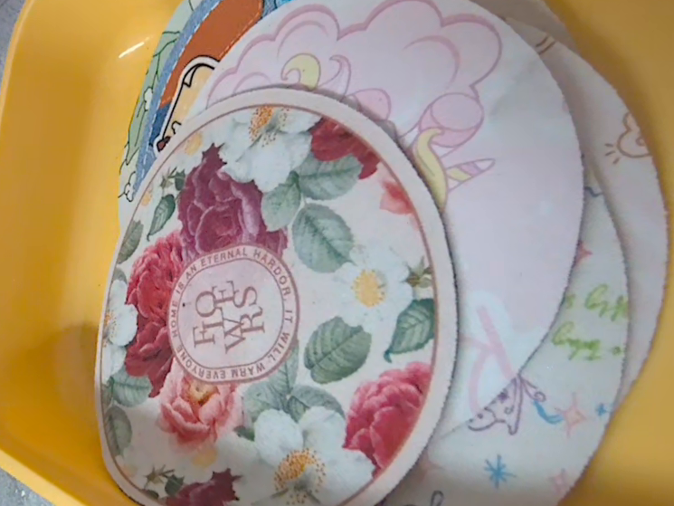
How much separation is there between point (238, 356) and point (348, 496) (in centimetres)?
6.9

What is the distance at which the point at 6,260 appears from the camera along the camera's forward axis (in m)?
0.307

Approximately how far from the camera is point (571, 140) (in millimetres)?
228

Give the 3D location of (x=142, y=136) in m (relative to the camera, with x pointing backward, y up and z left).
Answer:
(-0.338, 0.064, 0.111)

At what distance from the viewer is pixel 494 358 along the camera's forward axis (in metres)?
0.227

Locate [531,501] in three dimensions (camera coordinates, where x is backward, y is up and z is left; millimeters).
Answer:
(-220, -73, -56)

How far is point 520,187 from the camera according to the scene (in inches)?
9.07

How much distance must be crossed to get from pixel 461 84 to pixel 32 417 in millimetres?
245

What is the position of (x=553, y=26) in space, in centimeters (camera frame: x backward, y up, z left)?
(-24.9, 7.2, -6.8)

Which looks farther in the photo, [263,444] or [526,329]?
[263,444]

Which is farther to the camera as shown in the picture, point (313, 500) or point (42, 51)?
point (42, 51)

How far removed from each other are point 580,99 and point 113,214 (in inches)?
9.18

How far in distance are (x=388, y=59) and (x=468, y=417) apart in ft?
0.416

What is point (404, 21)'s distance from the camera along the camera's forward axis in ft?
0.842

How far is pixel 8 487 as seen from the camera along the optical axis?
0.361 m

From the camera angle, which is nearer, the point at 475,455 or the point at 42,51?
the point at 475,455

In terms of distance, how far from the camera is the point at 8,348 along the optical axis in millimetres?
306

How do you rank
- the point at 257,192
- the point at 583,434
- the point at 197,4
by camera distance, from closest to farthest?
the point at 583,434, the point at 257,192, the point at 197,4

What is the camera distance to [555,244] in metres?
0.224

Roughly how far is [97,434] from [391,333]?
16.1cm

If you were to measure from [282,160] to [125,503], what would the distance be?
0.151 m

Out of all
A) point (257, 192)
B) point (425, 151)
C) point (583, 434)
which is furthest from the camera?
point (257, 192)

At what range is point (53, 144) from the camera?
0.330m
